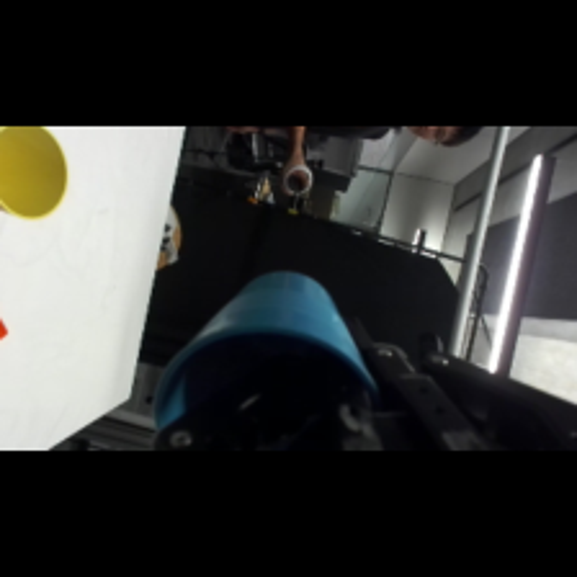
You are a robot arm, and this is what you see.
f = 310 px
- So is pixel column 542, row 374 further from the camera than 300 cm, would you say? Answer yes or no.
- No
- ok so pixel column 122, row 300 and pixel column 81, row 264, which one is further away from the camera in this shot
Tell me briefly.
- I think pixel column 122, row 300.
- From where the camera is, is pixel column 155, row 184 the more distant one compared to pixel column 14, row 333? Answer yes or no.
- Yes
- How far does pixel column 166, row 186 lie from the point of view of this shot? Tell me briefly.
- Maybe 62.0 cm.
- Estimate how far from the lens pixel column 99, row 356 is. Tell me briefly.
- Pixel column 99, row 356 sits about 51.9 cm away.
